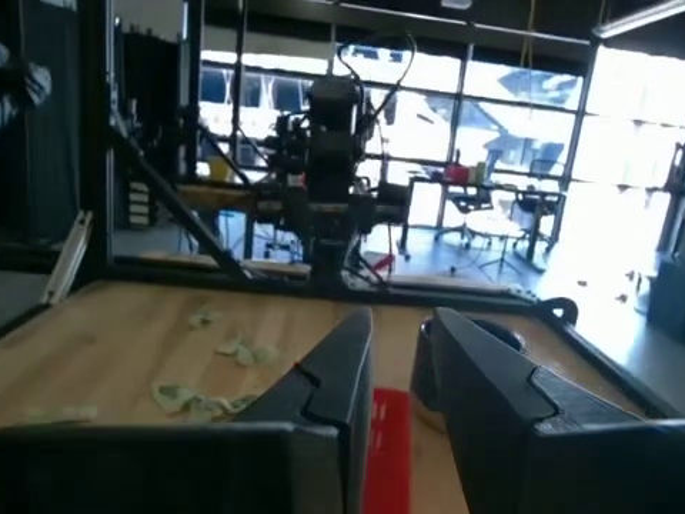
In terms of distance from the camera, does pixel (x=360, y=23) exceed pixel (x=286, y=364)?
Yes.
How far away does pixel (x=565, y=112) sit from the point where this was shot in m? Round it. Tell me briefly.
Pixel (x=565, y=112) sits about 4.2 meters away.
Tell me how far it is between pixel (x=360, y=23) and pixel (x=567, y=149). Report lengths in m. Round it. Tell me briefly.
roughly 2.3 meters
Which is at a greater distance from the camera, pixel (x=96, y=311) or pixel (x=667, y=209)? Tell me briefly.
Farther: pixel (x=667, y=209)
quick check: pixel (x=447, y=339) or pixel (x=567, y=149) closer to cam? Tell me briefly.
Pretty sure it's pixel (x=447, y=339).
What's the distance between pixel (x=565, y=112) and pixel (x=96, y=311) in m? Round it. Tell me briefly.
Roughly 4.6 meters.
